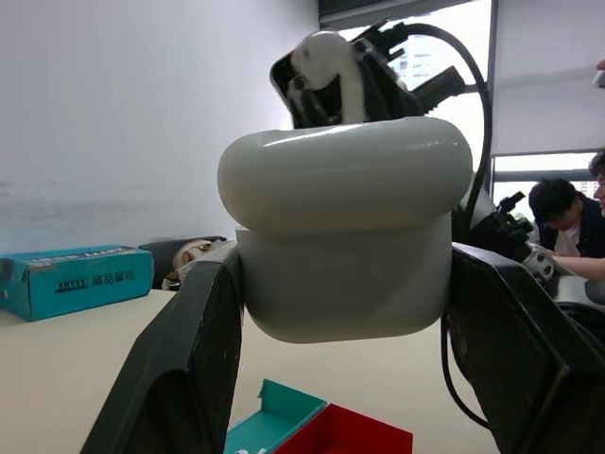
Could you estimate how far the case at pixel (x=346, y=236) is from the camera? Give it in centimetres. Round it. 8 cm
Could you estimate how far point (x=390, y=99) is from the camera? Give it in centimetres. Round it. 20 cm
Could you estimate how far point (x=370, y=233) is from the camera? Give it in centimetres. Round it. 8 cm
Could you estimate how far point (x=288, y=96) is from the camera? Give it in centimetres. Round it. 23 cm
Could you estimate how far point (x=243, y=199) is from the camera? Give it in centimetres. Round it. 7 cm
